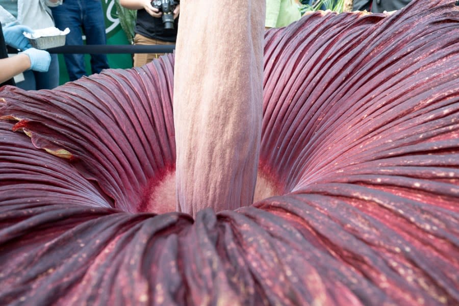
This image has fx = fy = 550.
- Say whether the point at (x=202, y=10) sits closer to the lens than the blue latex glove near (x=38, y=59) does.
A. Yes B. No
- A
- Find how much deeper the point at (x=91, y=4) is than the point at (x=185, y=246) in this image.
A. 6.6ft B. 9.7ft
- A
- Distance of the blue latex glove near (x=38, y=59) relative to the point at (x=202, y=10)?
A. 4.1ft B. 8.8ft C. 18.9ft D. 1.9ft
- A
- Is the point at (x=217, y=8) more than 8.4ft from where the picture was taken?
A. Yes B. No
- B
